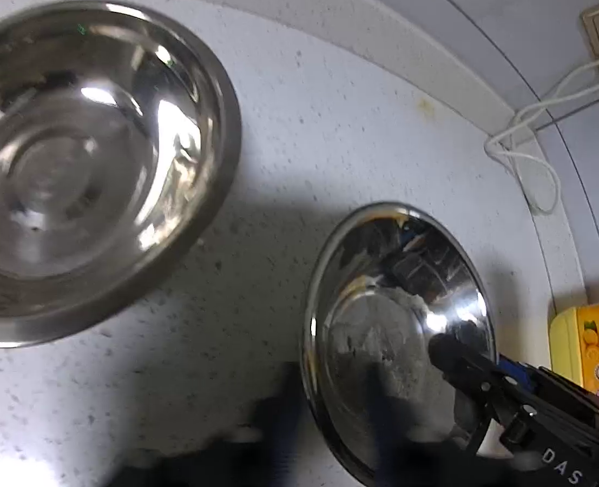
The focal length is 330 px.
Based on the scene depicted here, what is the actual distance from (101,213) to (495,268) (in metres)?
0.28

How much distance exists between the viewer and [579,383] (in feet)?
0.79

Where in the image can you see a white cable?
(548, 102)

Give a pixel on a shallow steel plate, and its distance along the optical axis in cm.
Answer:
(378, 330), 14.6 cm

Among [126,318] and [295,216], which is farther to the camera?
[295,216]

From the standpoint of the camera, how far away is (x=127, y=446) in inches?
3.14

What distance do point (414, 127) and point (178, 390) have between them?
0.23 metres

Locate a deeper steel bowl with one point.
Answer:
(59,163)

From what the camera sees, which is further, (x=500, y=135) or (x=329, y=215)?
(x=500, y=135)

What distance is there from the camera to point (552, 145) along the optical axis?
1.158ft

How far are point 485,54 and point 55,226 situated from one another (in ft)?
1.13

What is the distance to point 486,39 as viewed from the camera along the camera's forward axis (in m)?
0.23

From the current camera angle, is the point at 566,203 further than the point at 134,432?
Yes

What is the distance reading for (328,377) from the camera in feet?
0.41

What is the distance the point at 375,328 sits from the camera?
14.5cm

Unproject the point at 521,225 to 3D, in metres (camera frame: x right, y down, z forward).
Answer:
(0.260, -0.029, 0.329)

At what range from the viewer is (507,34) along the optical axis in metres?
0.21

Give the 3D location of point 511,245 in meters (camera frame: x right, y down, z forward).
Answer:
(0.211, -0.003, 0.285)

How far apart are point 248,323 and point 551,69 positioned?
0.39 m

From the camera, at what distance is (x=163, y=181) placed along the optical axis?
11.5 cm
